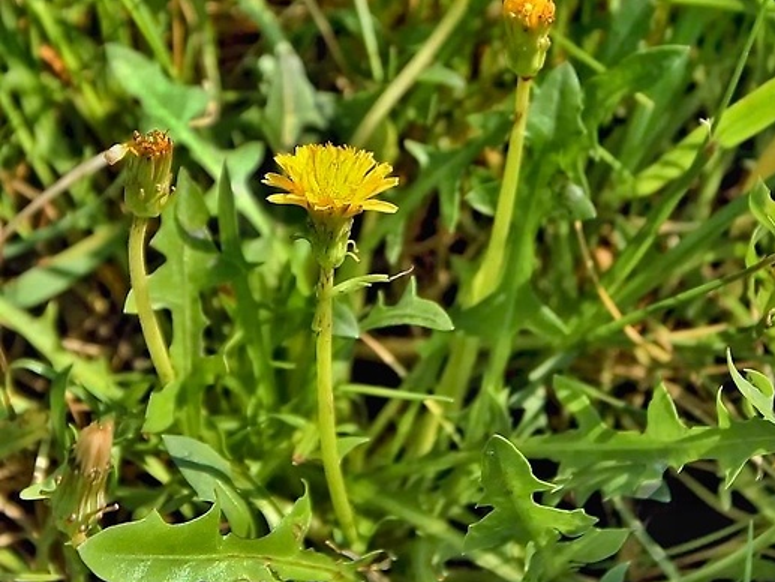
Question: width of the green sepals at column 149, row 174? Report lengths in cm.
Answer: 1.0 cm

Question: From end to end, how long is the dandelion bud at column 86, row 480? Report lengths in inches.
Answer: 1.1 in

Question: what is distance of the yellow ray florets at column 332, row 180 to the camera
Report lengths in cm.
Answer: 35.2 cm

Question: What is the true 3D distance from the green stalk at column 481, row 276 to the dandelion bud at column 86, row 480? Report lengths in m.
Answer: 0.130 m

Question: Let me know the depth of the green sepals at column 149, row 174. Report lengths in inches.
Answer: 14.4 in

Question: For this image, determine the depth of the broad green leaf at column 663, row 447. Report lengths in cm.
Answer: 41.2 cm

